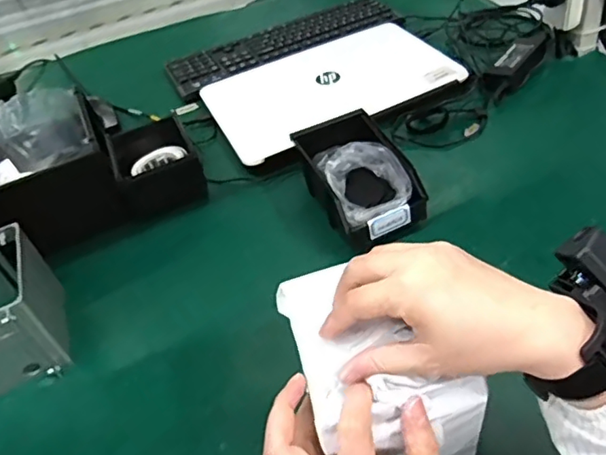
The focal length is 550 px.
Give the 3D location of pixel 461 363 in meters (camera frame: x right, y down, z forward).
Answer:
(0.090, 0.076, 0.310)

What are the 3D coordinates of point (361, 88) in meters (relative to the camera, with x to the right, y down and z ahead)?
(0.092, -0.218, 0.831)

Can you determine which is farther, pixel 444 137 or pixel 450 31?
pixel 450 31

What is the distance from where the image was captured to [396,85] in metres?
0.82

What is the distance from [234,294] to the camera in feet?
2.05

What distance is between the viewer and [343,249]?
627 mm

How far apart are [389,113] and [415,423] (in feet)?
1.82

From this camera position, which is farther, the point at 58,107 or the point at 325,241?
the point at 58,107

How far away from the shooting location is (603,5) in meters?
0.75

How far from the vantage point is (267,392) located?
1.752 ft

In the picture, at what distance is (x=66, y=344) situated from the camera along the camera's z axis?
0.61m

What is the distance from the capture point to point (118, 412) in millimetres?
556

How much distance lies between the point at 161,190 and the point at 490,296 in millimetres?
523

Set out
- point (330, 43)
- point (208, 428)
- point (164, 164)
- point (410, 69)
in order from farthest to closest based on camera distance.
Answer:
1. point (330, 43)
2. point (410, 69)
3. point (164, 164)
4. point (208, 428)

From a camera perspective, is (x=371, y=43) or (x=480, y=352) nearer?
(x=480, y=352)

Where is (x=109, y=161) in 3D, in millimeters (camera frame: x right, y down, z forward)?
(-245, -87, 723)

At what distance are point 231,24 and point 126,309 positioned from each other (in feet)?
2.51

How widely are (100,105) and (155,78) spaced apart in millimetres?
197

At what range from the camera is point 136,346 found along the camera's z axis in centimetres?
60.1

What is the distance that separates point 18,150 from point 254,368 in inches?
17.45

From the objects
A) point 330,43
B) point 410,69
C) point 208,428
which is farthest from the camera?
point 330,43

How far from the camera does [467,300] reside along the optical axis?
0.30m

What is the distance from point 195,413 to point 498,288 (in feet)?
1.11
